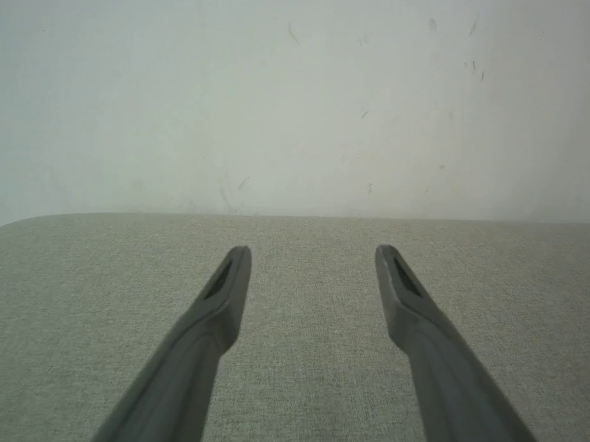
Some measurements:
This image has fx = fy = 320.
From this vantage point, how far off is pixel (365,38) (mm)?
Pixel (365,38) sits about 449 millimeters away.
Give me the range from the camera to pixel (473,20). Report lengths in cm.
About 42.8 centimeters from the camera.
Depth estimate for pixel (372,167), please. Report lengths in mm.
The camera is 555 millimeters from pixel (372,167).
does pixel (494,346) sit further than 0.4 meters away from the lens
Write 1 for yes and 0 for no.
0
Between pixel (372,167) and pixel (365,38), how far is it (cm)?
Roughly 20.8 centimeters.
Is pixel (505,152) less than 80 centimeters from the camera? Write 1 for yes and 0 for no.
1
